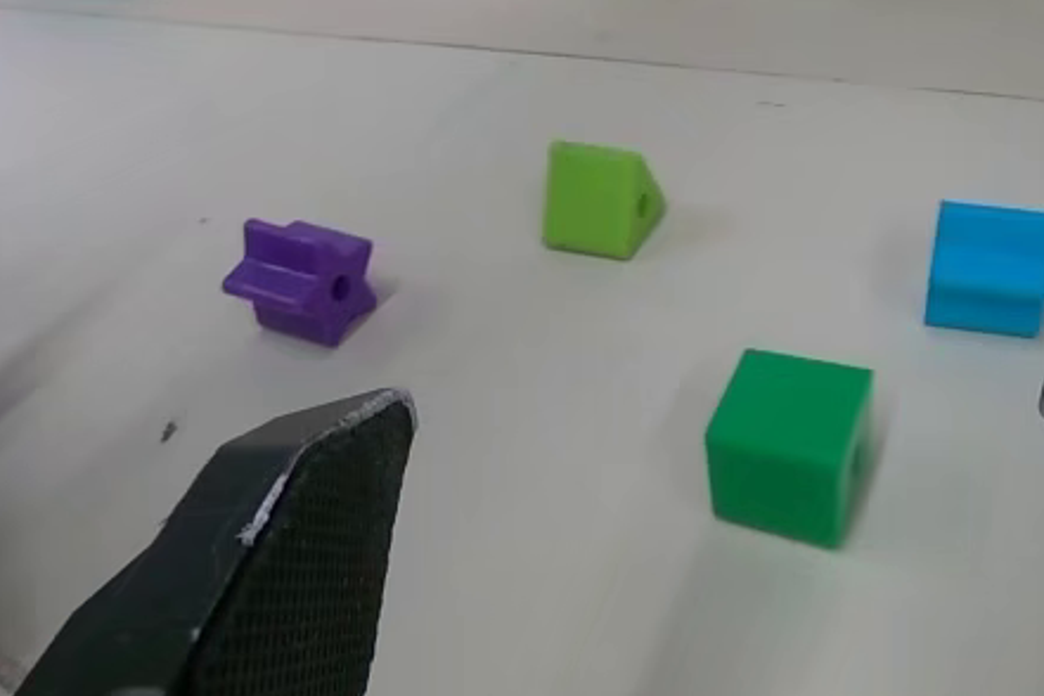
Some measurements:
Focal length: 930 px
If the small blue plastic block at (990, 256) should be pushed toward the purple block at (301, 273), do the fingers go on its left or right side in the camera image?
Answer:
right
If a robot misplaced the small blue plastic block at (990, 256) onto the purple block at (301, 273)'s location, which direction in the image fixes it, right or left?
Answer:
right
